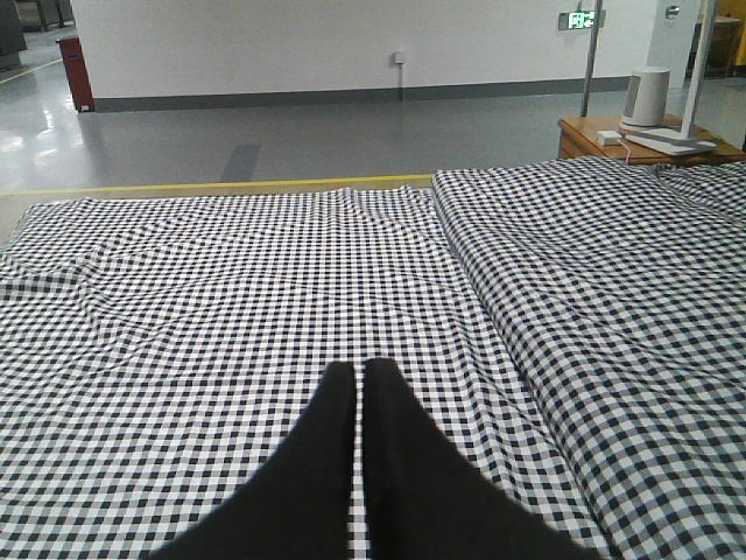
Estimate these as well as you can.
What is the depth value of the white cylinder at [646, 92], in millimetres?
I'd say 1789 mm.
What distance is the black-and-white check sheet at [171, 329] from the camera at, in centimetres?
Close to 93.9 cm.
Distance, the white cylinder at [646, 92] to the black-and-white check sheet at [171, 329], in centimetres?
Estimated: 158.8 cm.
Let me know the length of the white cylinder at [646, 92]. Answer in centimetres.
I'd say 17.7 cm.
